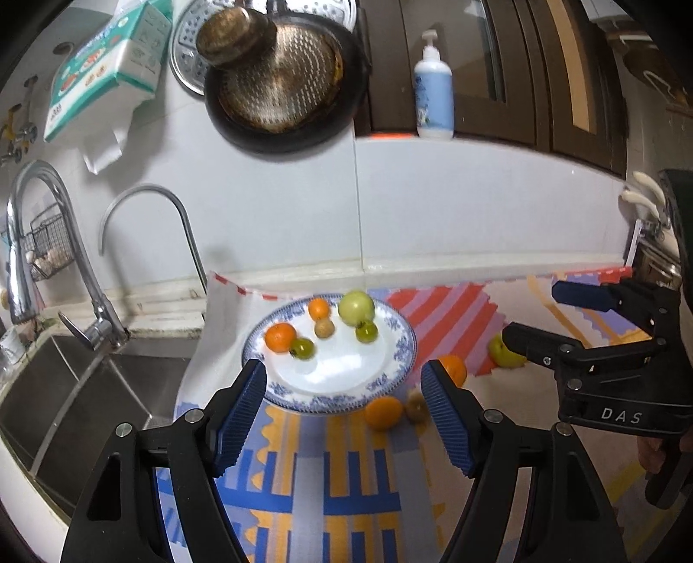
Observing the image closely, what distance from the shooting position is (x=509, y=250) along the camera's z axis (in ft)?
1.349

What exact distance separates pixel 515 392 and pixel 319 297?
1.023 ft

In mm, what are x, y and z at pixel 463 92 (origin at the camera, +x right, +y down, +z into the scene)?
(214, -362, 338)

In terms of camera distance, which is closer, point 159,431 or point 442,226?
point 159,431

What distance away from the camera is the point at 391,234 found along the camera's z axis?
39.9cm

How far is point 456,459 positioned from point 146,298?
57.6 centimetres

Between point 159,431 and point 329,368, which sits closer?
point 159,431

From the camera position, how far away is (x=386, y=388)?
0.258 meters

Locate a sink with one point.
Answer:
(64, 389)

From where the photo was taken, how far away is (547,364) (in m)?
0.101

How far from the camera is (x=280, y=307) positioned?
40.7 cm

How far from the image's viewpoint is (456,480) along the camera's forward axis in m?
0.171

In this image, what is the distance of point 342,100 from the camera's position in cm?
26.9

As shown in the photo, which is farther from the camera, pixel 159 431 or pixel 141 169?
pixel 141 169

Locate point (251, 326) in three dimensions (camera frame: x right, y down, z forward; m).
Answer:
(-0.138, 0.048, 0.383)

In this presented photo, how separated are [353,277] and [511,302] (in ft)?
0.885

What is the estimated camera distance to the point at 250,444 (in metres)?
0.219

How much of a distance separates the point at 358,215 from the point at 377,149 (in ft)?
0.341
